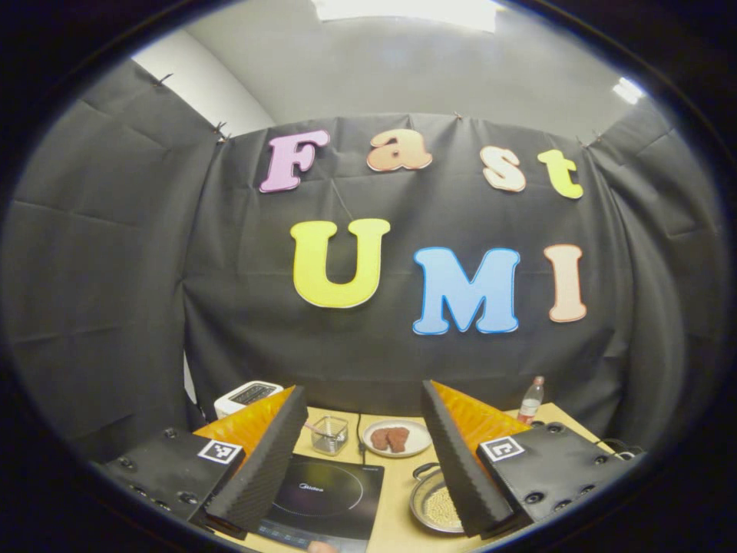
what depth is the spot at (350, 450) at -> 21.3 in
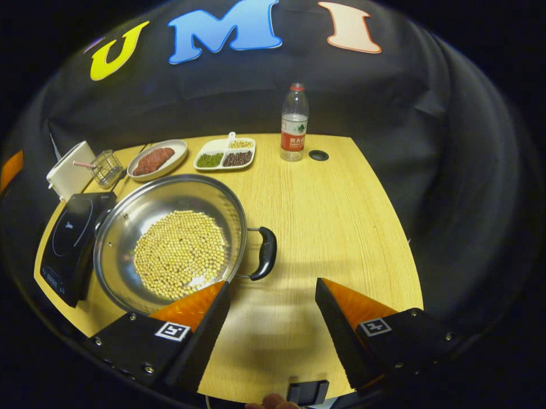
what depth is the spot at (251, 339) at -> 7.2 in
